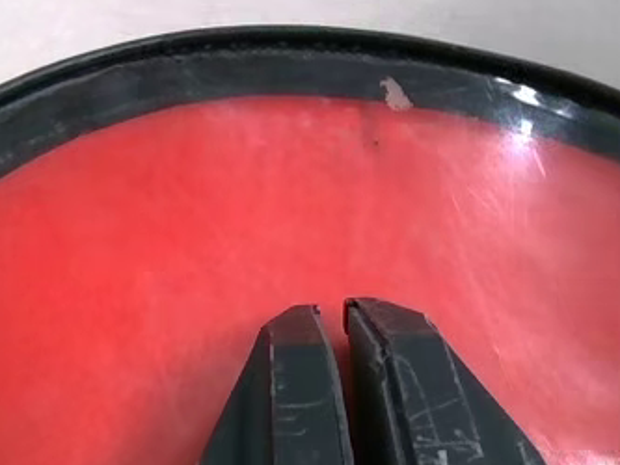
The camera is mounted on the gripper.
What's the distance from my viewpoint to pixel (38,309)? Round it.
11 centimetres
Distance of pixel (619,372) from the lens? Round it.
11 centimetres
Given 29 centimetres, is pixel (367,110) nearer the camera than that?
Yes
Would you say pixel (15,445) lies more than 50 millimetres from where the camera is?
Yes
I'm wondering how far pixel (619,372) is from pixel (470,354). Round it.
2 centimetres
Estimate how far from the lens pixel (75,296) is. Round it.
11 centimetres
